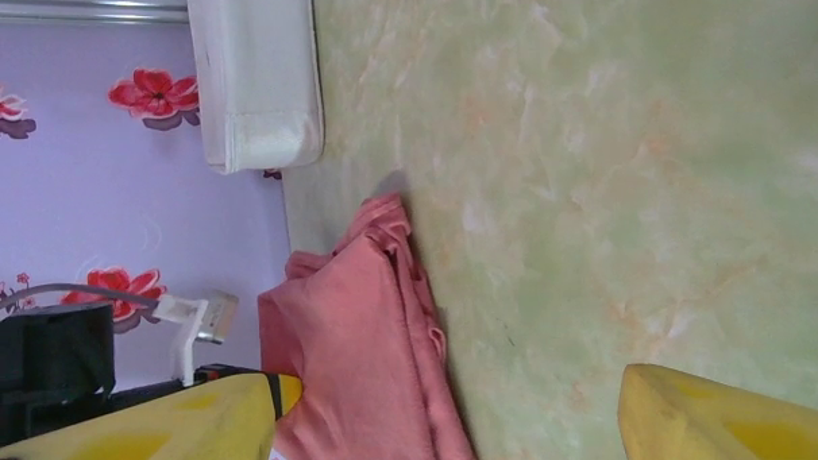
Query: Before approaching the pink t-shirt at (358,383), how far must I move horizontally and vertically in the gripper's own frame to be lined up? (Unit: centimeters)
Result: Move the gripper 6.1 centimeters left and 23.2 centimeters down.
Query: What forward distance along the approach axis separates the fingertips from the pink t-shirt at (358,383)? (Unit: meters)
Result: Approximately 0.232 meters.
